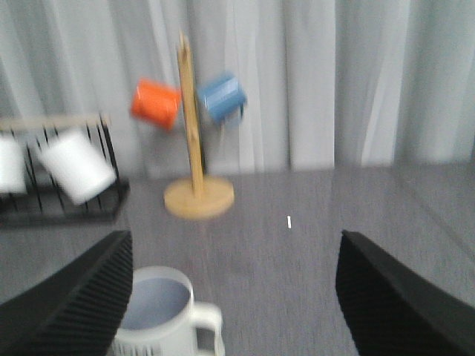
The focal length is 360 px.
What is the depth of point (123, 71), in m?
0.722
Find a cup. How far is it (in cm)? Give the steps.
Pixel: (82, 170)
Edges: (54, 138), (99, 192)
Span in the image = √((99 - 54)² + (192 - 138)²) = 70 px
Actual span ≈ 11.0 cm
Depth = focal length × actual span / span in the image = 360 × 11.0 / 70 = 56.6 cm
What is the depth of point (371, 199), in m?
0.671
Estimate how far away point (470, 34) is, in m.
0.652
